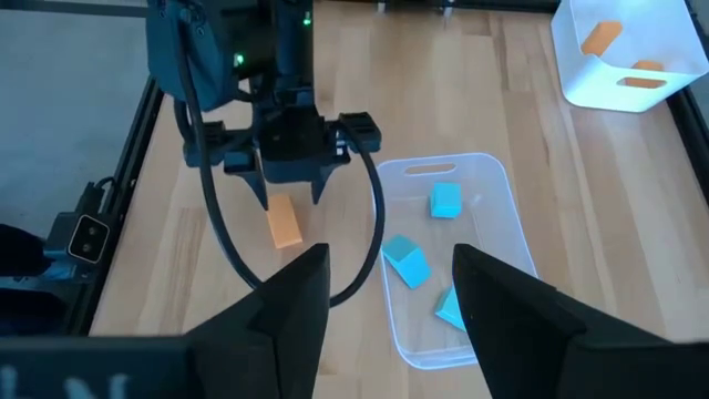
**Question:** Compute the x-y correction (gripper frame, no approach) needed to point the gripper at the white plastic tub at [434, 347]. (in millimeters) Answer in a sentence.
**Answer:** Go 75 mm to the right and 224 mm down.

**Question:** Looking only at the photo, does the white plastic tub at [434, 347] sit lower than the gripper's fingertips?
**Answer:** Yes.

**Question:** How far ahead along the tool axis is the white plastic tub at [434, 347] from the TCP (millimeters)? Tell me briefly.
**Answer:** 199 mm or so.

